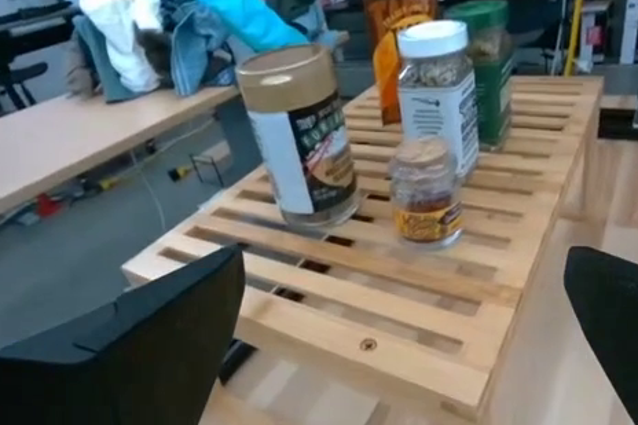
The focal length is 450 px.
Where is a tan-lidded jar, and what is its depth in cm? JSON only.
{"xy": [286, 76], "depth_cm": 25.0}
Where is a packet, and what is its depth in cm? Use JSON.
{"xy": [399, 3], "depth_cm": 39.5}
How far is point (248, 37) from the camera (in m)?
1.25
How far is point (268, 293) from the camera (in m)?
0.26
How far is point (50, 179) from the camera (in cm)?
84.1
